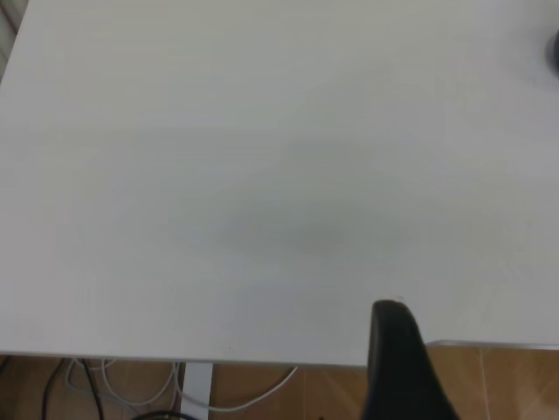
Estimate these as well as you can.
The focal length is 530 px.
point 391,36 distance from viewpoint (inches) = 24.1
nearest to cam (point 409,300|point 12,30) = point 409,300
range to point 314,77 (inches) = 23.1
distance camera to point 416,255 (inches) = 19.5
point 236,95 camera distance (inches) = 22.7
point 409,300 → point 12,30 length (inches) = 24.1
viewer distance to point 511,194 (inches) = 20.6
